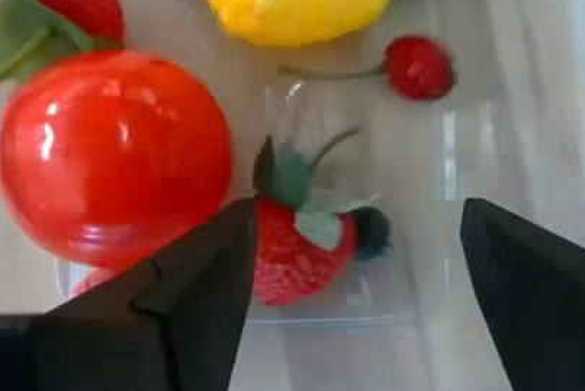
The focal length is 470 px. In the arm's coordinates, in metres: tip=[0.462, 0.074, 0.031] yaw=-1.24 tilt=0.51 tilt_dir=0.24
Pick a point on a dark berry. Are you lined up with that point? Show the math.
Dark berry: at (367, 231)
Where the gripper would land: (357, 221)
Error right in the image ≈ 0.004 m
Error up in the image ≈ -0.003 m
Image right, in the arm's axes = (cos(yaw), sin(yaw)) = (cos(-1.24), sin(-1.24)) = (0.325, -0.946)
Image up, in the arm's axes = (-sin(yaw), cos(yaw)) = (0.946, 0.325)
Move = error right · image right + error up · image up = 0.004 · (0.325, -0.946) + (-0.003) · (0.946, 0.325) = (-0.002, -0.005) m
Goal = tip + move = (0.462, 0.074) + (-0.002, -0.005) = (0.460, 0.069) m
Length of the move = √((-0.002)² + (-0.005)²) = 0.005 m
Lined up (within 0.02 m)? 0.005 < 0.02, so yes
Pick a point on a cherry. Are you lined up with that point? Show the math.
Cherry: at (418, 67)
Where the gripper would land: (357, 221)
Error right in the image ≈ 0.021 m
Error up in the image ≈ 0.048 m
Image right, in the arm's axes = (cos(yaw), sin(yaw)) = (cos(-1.24), sin(-1.24)) = (0.325, -0.946)
Image up, in the arm's axes = (-sin(yaw), cos(yaw)) = (0.946, 0.325)
Move = error right · image right + error up · image up = 0.021 · (0.325, -0.946) + 0.048 · (0.946, 0.325) = (0.052, -0.004) m
Goal = tip + move = (0.462, 0.074) + (0.052, -0.004) = (0.514, 0.070) m
Length of the move = √(0.052² + (-0.004)²) = 0.052 m
Lined up (within 0.02 m)? 0.052 ≥ 0.02, so no
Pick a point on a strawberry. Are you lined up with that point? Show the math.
Strawberry: at (295, 244)
Where the gripper would land: (357, 221)
Error right in the image ≈ -0.018 m
Error up in the image ≈ -0.006 m
Image right, in the arm's axes = (cos(yaw), sin(yaw)) = (cos(-1.24), sin(-1.24)) = (0.325, -0.946)
Image up, in the arm's axes = (-sin(yaw), cos(yaw)) = (0.946, 0.325)
Move = error right · image right + error up · image up = -0.018 · (0.325, -0.946) + (-0.006) · (0.946, 0.325) = (-0.012, 0.015) m
Goal = tip + move = (0.462, 0.074) + (-0.012, 0.015) = (0.450, 0.089) m
Length of the move = √((-0.012)² + 0.015²) = 0.019 m
Lined up (within 0.02 m)? 0.019 < 0.02, so yes
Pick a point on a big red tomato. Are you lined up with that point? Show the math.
Big red tomato: at (108, 151)
Where the gripper would land: (357, 221)
Error right in the image ≈ -0.058 m
Error up in the image ≈ 0.016 m
Image right, in the arm's axes = (cos(yaw), sin(yaw)) = (cos(-1.24), sin(-1.24)) = (0.325, -0.946)
Image up, in the arm's axes = (-sin(yaw), cos(yaw)) = (0.946, 0.325)
Move = error right · image right + error up · image up = -0.058 · (0.325, -0.946) + 0.016 · (0.946, 0.325) = (-0.004, 0.060) m
Goal = tip + move = (0.462, 0.074) + (-0.004, 0.060) = (0.458, 0.134) m
Length of the move = √((-0.004)² + 0.060²) = 0.060 m
Lined up (within 0.02 m)? 0.060 ≥ 0.02, so no
